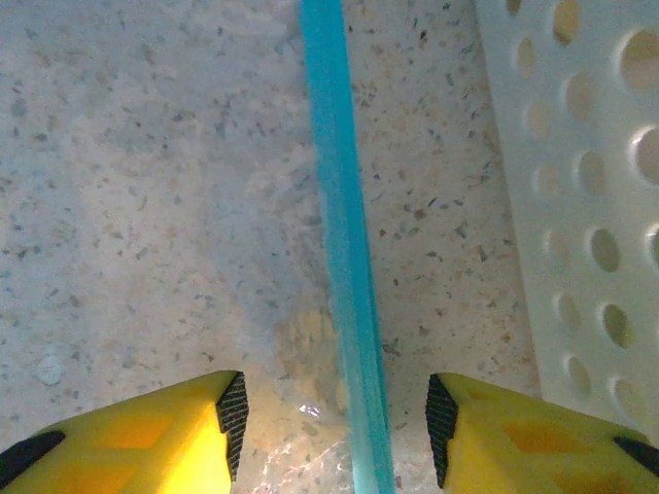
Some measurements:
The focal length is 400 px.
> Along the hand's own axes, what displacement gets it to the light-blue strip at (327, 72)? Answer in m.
left: 0.003 meters, up: 0.065 meters, forward: 0.052 meters
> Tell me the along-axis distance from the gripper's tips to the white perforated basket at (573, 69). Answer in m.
0.013 meters
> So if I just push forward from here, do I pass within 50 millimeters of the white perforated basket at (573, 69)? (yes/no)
no
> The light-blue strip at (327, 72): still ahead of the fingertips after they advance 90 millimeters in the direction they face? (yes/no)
no
